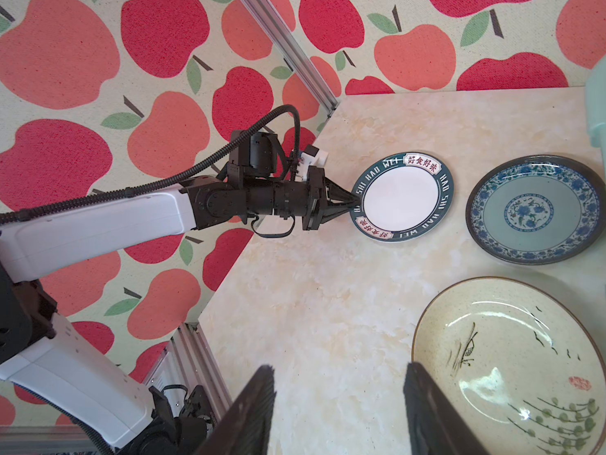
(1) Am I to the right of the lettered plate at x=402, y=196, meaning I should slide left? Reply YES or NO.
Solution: NO.
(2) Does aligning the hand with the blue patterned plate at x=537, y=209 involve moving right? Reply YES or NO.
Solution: YES.
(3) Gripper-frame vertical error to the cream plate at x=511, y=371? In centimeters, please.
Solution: For the arm to point straight at the cream plate at x=511, y=371, its up/down shift in the gripper's frame is 18.3 cm down.
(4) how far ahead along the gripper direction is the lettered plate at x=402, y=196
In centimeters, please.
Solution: Roughly 39.4 cm.
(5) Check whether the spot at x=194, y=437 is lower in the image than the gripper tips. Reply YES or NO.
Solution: YES.
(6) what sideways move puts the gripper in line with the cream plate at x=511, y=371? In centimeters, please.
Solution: Roughly 19.1 cm right.
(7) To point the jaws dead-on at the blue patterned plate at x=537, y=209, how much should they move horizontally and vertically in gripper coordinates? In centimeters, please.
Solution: The gripper should go 26.4 cm right and 6.0 cm down.
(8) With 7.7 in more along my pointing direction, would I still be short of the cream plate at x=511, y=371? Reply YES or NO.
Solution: NO.
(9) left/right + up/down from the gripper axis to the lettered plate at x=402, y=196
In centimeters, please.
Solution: To center the lettered plate at x=402, y=196 on the tool axis, the gripper moves 12.1 cm right and 9.6 cm down.
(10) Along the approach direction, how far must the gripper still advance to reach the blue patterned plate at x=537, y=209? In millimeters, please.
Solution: That'd be 262 mm.
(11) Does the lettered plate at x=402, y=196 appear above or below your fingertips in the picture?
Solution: In the picture, the lettered plate at x=402, y=196 is above the fingertips.
